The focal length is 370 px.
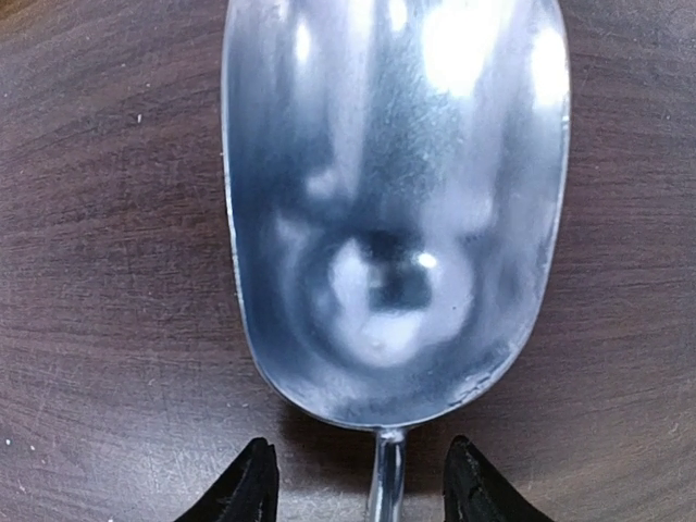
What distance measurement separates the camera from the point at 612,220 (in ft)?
0.333

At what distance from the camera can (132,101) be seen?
0.108m

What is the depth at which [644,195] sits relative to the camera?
10.1 centimetres

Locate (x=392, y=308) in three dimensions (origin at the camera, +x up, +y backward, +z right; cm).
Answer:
(-1.1, -8.2, 0.9)

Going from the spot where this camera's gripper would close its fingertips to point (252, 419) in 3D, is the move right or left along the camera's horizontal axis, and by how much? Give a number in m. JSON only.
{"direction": "left", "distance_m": 0.032}

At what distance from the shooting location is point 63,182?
4.24 inches

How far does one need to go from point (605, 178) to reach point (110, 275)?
16.9 cm

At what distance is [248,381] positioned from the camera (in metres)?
0.103

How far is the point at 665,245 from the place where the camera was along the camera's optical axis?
0.330 ft

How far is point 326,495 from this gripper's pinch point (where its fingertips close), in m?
0.025

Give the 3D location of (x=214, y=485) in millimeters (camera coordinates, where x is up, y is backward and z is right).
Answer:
(-49, -66, -30)

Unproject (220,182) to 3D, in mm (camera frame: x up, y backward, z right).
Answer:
(23, -106, -40)

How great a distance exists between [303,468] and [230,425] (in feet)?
0.087

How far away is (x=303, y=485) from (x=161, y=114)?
0.131 meters

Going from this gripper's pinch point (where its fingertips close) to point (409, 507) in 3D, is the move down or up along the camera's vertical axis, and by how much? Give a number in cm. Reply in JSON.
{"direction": "down", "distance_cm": 2.6}

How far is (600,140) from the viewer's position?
0.103 m

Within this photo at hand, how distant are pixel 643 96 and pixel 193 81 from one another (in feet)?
0.548

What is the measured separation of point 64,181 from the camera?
0.108 m

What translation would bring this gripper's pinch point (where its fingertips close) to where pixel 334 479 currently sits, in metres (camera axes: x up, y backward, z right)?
(-0.014, -0.009, -0.008)

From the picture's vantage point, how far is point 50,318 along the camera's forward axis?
106 mm

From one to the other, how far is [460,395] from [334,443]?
0.048m

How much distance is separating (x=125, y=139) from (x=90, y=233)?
3.5cm
